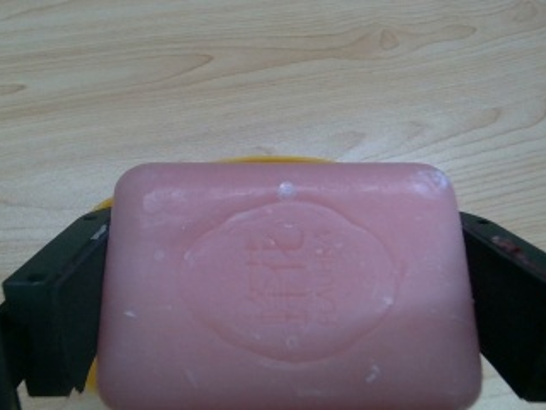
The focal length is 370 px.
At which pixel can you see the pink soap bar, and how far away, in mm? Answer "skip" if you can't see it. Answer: (290, 291), 71 mm
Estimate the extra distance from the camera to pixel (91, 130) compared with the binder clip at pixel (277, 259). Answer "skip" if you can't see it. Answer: skip
